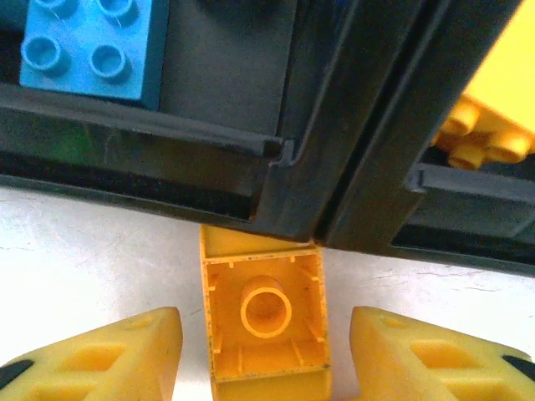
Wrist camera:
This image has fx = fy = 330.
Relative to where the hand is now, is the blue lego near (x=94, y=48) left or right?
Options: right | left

left

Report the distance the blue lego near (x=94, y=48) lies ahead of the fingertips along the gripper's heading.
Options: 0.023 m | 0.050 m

0.023 m

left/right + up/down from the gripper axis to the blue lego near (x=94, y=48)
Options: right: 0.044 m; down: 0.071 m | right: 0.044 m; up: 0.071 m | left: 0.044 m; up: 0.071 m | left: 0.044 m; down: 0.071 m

left: 0.044 m; up: 0.071 m

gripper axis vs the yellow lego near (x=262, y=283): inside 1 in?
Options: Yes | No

Yes

